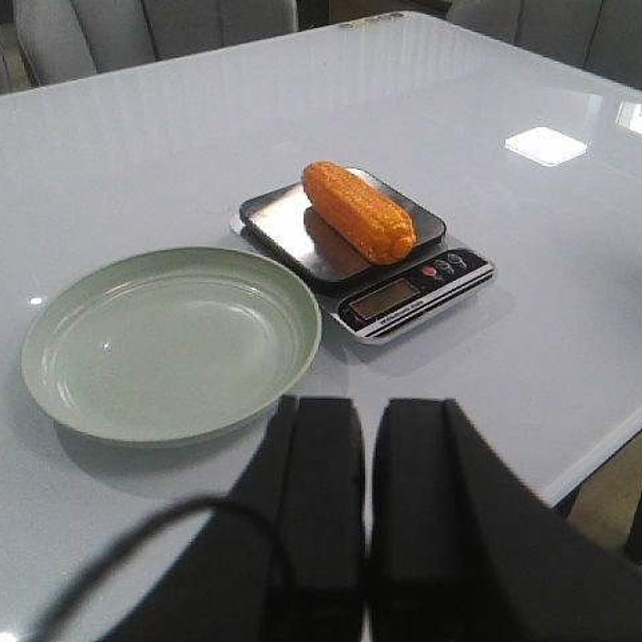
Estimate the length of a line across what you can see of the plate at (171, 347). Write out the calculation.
Actual size ≈ 19.1 cm
Opposite edges: (26, 383), (317, 310)
Size in pixels = √((317 − 26)² + (383 − 310)²) = 300 px
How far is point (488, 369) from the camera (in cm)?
47.7
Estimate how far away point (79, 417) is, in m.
0.411
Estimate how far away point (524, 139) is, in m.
0.780
